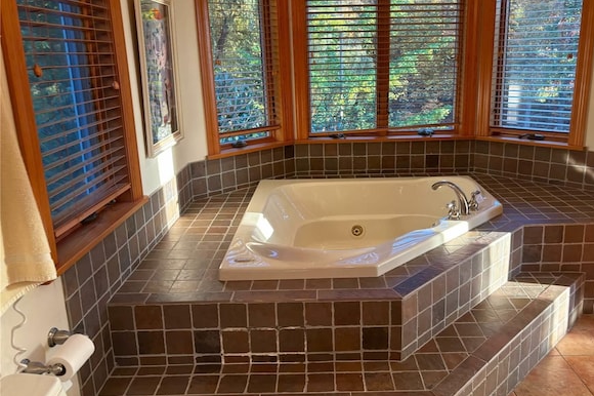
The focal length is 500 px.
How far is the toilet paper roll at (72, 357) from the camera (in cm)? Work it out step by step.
Endpoints: (58, 375), (93, 343)
Real size ~ 14.2 cm
Size in the image = sqrt((93 - 58)**2 + (375 - 343)**2) = 47 px
Distance from the camera = focal length * real size / size in the image = 500 * 14.2 / 47 = 151.1 cm
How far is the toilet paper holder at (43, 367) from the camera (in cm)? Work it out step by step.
Endpoints: (20, 365), (65, 371)
Real size ~ 13.2 cm
Size in the image = sqrt((65 - 20)**2 + (371 - 365)**2) = 45 px
Distance from the camera = focal length * real size / size in the image = 500 * 13.2 / 45 = 146.7 cm
